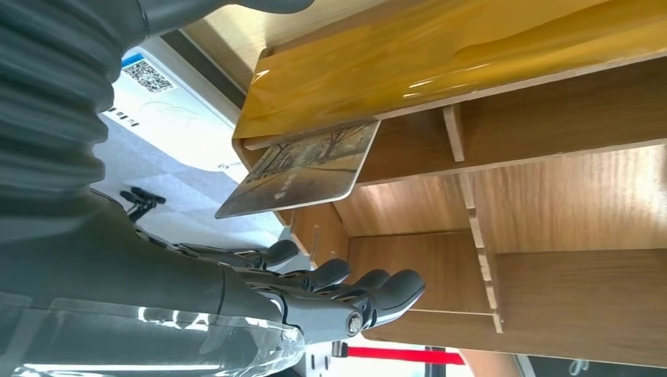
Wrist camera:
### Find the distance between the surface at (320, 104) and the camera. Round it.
15 cm

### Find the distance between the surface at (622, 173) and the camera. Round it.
17 cm

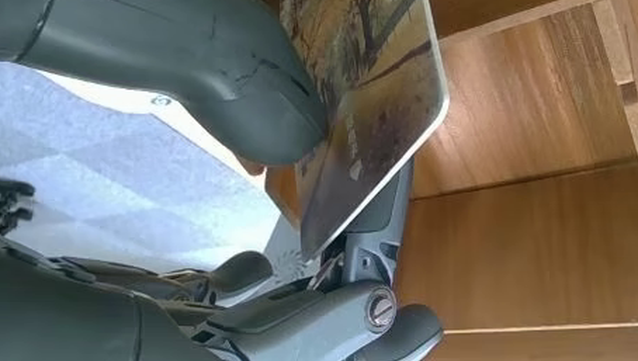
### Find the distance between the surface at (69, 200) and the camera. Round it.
272 cm

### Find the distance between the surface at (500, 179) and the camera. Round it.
22 cm

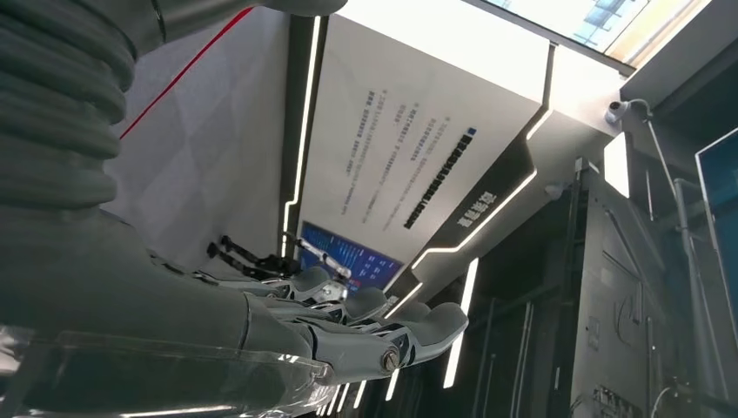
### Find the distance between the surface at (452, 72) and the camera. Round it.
265 cm

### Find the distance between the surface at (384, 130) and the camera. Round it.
333 cm

